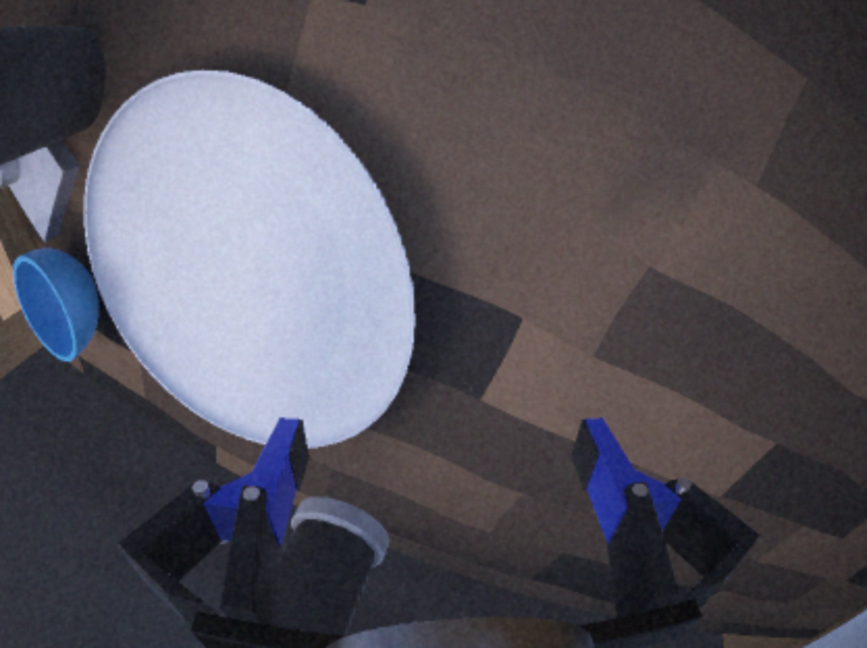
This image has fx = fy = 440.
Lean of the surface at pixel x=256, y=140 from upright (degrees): 79
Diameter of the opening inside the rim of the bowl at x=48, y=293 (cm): 8.9
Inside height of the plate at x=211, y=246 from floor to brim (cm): 1.7
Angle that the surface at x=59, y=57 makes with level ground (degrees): 86
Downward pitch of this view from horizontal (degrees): 57
